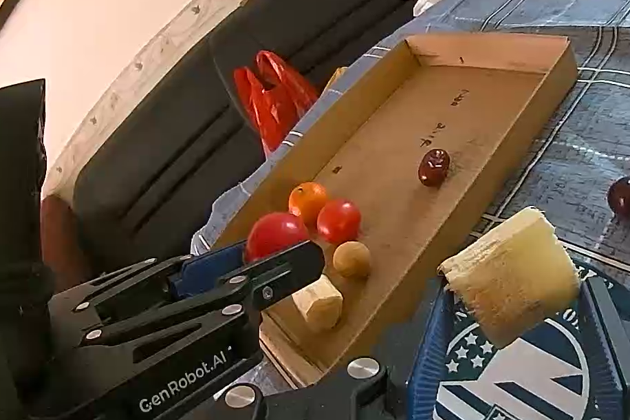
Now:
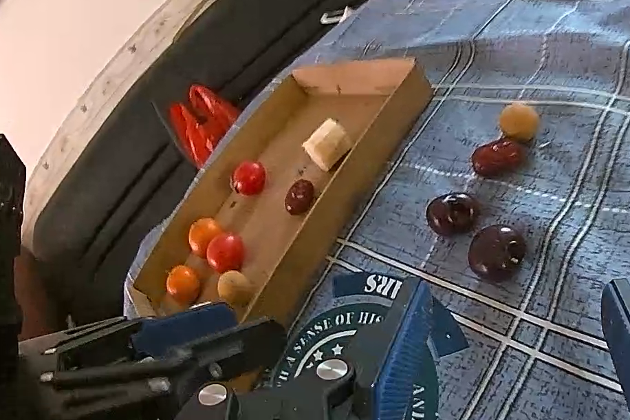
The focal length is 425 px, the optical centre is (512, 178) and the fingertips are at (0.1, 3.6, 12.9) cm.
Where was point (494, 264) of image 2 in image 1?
out of view
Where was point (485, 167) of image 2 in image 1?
out of view
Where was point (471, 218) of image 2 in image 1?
out of view
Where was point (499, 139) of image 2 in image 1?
out of view
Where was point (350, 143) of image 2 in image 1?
[504, 116]
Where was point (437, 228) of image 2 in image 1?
[620, 210]
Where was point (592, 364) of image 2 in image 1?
out of view
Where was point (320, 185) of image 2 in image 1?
[461, 156]
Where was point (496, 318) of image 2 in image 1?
out of view
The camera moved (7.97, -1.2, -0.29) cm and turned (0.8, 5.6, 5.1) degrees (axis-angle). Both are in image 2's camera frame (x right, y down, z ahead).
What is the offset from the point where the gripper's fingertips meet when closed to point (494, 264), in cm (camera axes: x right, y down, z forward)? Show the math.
Same point in image 1: out of view, so can't triangulate
Depth by eye ≈ 20.4 cm
Right of the camera = (x - centre x) * depth / focal length = (494 - 512) * 20.4 / 425 = -0.9 cm
Down from the camera = (y - centre y) * depth / focal length = (264 - 178) * 20.4 / 425 = 4.1 cm
Offset = (right, down, depth) - fingertips = (-0.9, 4.1, 20.4) - (0.1, 3.6, 12.9) = (-1.0, 0.5, 7.5) cm
Is that point where the fingertips would close? no
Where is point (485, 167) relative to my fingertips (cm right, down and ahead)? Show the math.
Same point in image 1: out of view, so can't triangulate
Depth by eye ≈ 25.6 cm
Right of the camera = (x - centre x) * depth / focal length = (485 - 512) * 25.6 / 425 = -1.6 cm
Down from the camera = (y - centre y) * depth / focal length = (167 - 178) * 25.6 / 425 = -0.7 cm
Offset = (right, down, depth) - fingertips = (-1.6, -0.7, 25.6) - (0.1, 3.6, 12.9) = (-1.7, -4.3, 12.7) cm
Is that point where the fingertips would close? no
